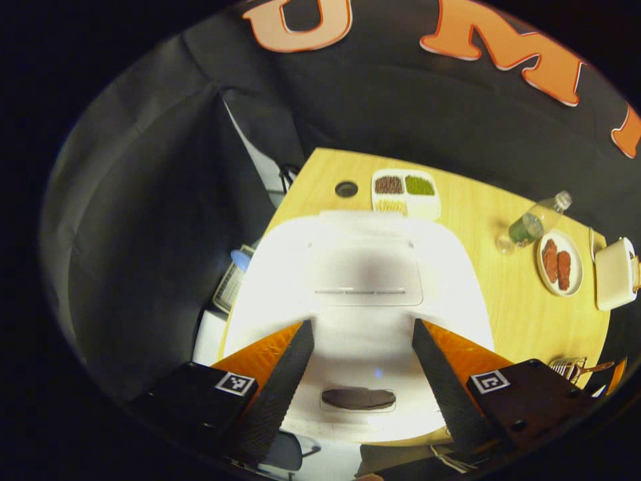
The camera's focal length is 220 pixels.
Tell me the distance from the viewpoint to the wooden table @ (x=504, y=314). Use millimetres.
288 mm
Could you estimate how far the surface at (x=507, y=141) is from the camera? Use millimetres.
298 mm
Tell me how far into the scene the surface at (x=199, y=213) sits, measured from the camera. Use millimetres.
717 mm
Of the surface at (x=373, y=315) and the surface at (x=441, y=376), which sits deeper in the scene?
the surface at (x=373, y=315)
